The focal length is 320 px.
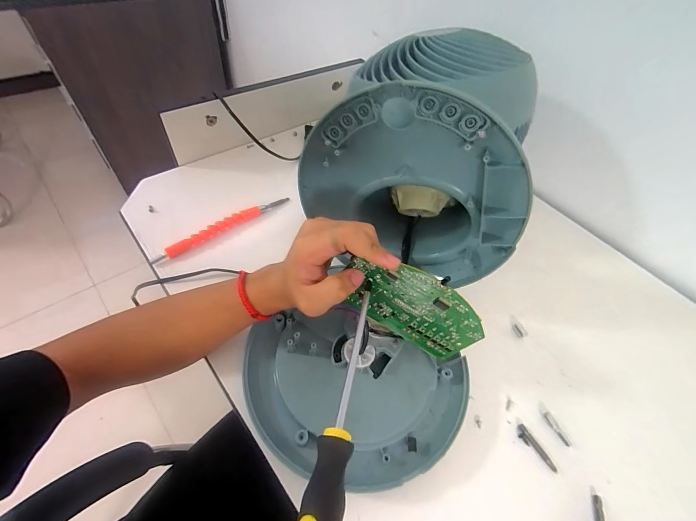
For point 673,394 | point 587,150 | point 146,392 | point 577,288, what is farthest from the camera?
point 146,392

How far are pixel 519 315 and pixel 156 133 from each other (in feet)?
3.76

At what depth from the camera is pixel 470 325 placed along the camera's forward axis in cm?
29.3

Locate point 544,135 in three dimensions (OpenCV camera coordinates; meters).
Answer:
(0.394, -0.251, 0.644)

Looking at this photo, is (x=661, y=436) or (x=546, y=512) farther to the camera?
(x=661, y=436)

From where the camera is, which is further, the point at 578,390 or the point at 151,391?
the point at 151,391

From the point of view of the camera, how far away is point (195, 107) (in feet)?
1.58

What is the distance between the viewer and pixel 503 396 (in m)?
0.37

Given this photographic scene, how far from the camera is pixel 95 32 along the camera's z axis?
87.4 cm

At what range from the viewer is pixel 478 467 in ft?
1.06

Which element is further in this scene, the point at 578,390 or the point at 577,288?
the point at 577,288

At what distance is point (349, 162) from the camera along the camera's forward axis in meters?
0.36

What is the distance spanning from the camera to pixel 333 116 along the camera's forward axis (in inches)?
12.34

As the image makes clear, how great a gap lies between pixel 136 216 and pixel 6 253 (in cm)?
116.7

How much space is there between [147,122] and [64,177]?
1.12 meters

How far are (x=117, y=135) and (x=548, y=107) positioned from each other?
1.23 meters

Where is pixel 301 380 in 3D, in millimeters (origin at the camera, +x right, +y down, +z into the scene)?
(-49, 125, 336)

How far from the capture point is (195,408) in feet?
3.21

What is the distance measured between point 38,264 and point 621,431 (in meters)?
1.66

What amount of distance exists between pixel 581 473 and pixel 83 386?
0.51 metres

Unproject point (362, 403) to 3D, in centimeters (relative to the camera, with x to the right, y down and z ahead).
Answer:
(1.4, 14.5, 32.7)

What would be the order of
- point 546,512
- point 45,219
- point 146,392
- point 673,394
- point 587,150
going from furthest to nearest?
point 45,219 > point 146,392 > point 587,150 > point 673,394 > point 546,512

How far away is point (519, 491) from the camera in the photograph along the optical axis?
1.033 ft
